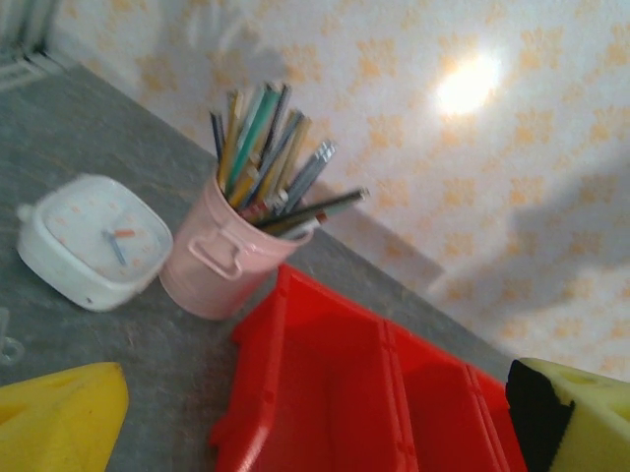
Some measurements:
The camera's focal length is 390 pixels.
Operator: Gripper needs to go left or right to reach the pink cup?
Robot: left
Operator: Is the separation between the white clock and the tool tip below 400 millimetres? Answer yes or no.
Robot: yes
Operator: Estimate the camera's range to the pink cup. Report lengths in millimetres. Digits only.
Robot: 298
